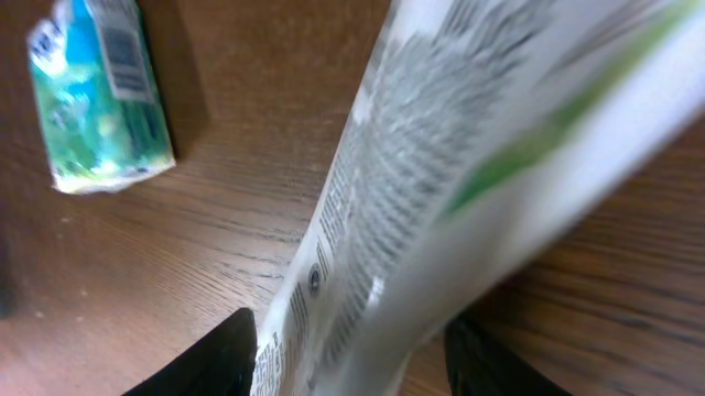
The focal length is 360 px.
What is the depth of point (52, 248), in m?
0.271
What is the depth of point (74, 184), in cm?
15.4
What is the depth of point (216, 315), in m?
0.164
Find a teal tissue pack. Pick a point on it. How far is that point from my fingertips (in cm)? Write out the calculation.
Where the fingertips would meet: pixel (348, 327), depth ≈ 9.5 cm
Teal tissue pack: pixel (97, 99), depth ≈ 14.0 cm
Ahead = object depth - fingertip depth = 14.0 - 9.5 = 4.5 cm
Right of the fingertips ≈ -9.9 cm
Down from the fingertips ≈ -7.3 cm
Straight-line distance = √(ahead² + right² + down²) = √(4.5² + (-9.9)² + (-7.3)²) = 13.1 cm
